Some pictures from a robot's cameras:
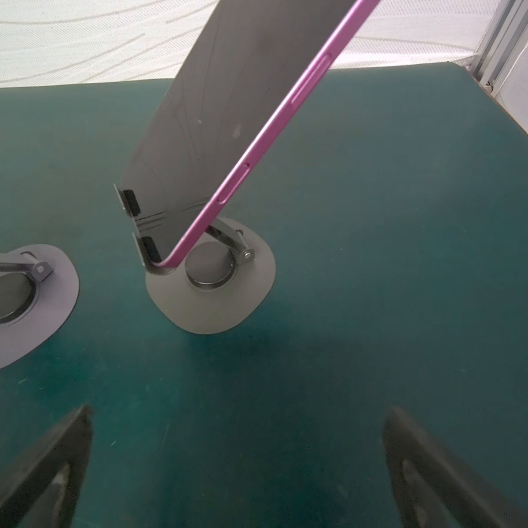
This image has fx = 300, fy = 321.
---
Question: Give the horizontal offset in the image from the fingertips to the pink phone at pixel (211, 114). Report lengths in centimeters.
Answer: left: 0.9 centimeters

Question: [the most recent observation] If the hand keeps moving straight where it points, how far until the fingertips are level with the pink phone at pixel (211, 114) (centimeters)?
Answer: 7.1 centimeters

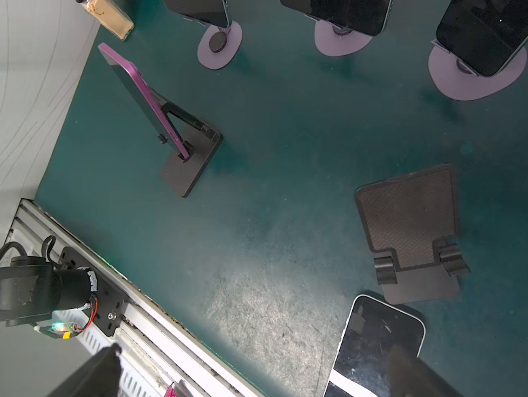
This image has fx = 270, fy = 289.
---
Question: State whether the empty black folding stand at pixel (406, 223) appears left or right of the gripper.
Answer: right

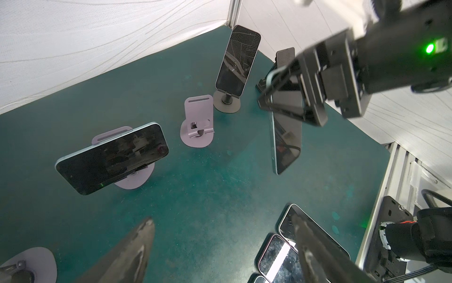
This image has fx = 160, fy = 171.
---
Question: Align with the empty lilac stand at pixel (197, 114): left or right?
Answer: left

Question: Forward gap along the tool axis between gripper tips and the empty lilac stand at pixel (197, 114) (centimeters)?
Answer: 24.9 centimeters

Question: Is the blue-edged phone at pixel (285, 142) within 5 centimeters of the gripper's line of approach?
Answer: no

